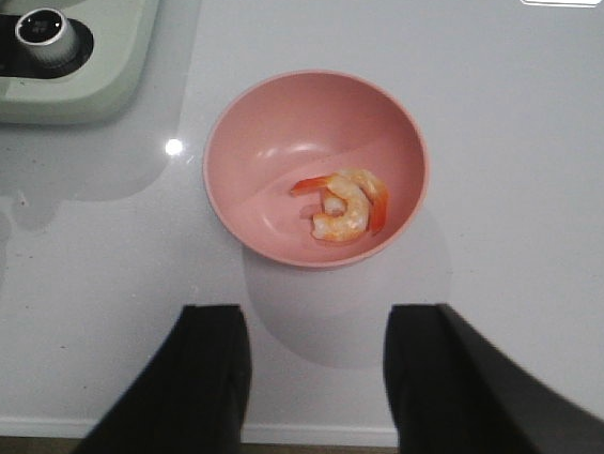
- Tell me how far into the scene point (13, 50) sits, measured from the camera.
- 34.0 centimetres
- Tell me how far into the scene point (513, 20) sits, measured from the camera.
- 43.4 centimetres
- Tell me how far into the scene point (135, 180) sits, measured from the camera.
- 37.5 centimetres
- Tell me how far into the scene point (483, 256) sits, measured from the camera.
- 35.3 centimetres
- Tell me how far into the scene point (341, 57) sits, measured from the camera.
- 41.9 centimetres
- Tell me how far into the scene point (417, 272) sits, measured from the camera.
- 34.8 centimetres
